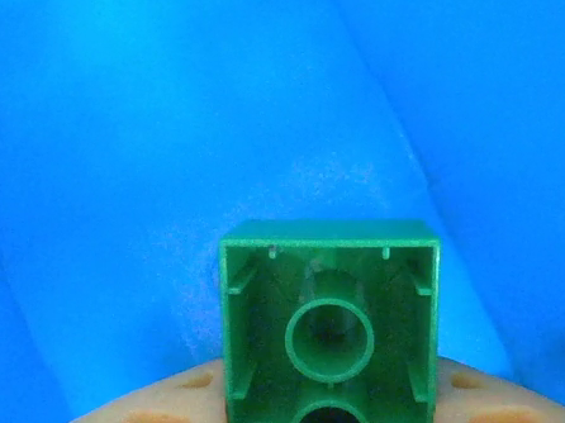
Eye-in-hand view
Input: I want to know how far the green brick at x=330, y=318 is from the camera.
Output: 8.2 cm
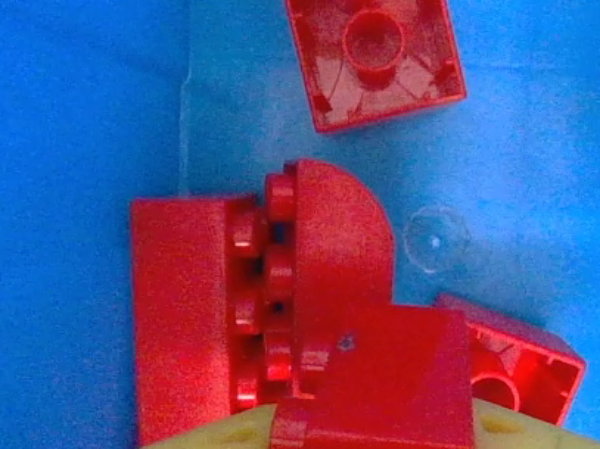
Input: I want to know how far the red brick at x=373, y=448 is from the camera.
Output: 6.2 cm
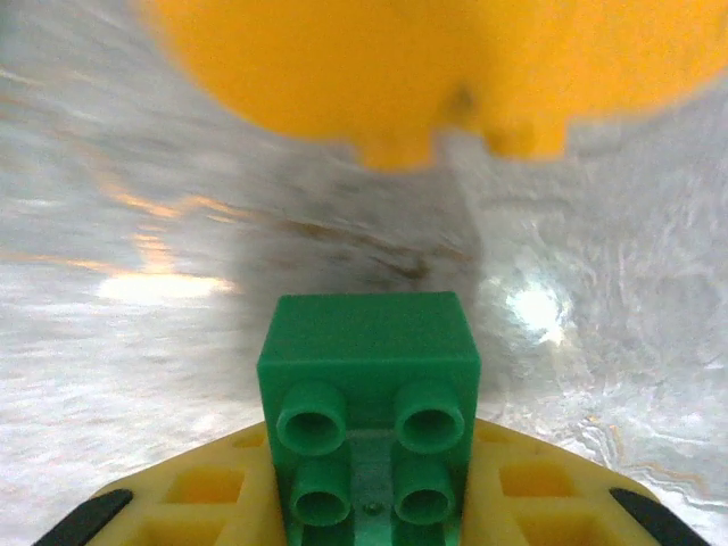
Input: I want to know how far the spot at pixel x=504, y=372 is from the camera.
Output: 10.1 cm
